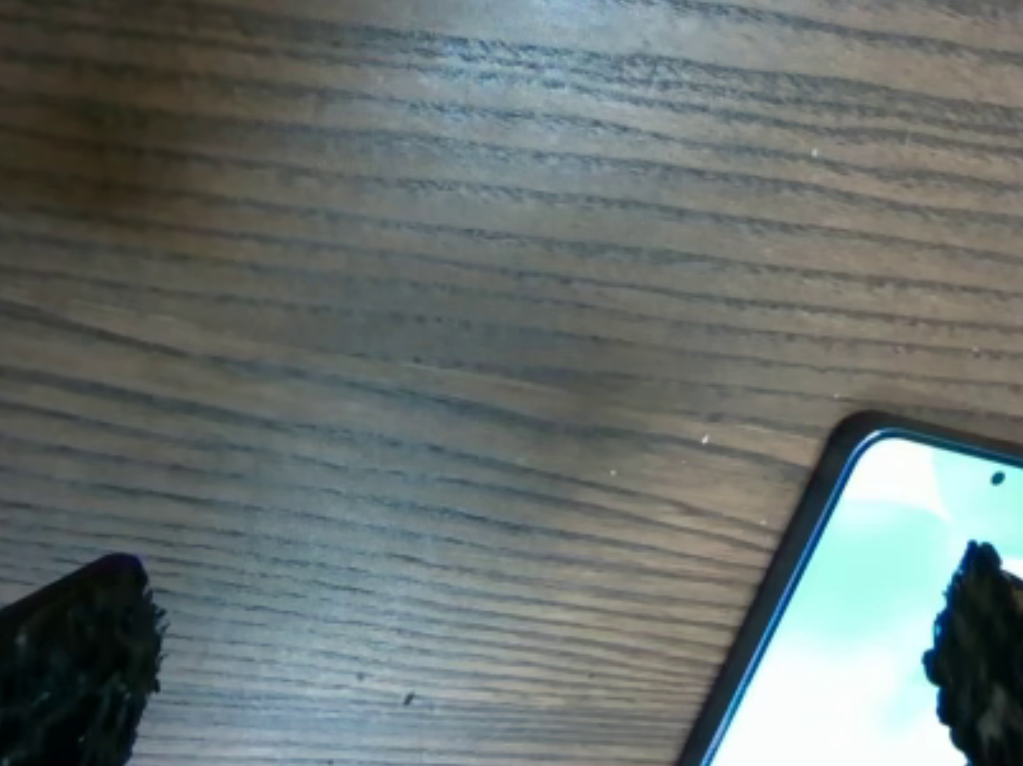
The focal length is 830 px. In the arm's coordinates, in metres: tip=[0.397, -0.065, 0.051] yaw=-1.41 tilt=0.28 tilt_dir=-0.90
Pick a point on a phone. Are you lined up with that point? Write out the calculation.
Phone: at (823, 701)
Where the gripper would land: (476, 401)
Error right in the image: about 0.077 m
Error up in the image: about -0.081 m
Image right, in the arm's axes = (cos(yaw), sin(yaw)) = (cos(-1.41), sin(-1.41)) = (0.160, -0.987)
Image up, in the arm's axes = (-sin(yaw), cos(yaw)) = (0.987, 0.160)
Move = error right * image right + error up * image up = 0.077 * (0.160, -0.987) + (-0.081) * (0.987, 0.160) = (-0.068, -0.089) m
Goal = tip + move = (0.397, -0.065) + (-0.068, -0.089) = (0.329, -0.154) m
Distance to move = sqrt((-0.068)^2 + (-0.089)^2) = 0.112 m
Lined up (within 0.02 m)? 0.112 >= 0.02, so no
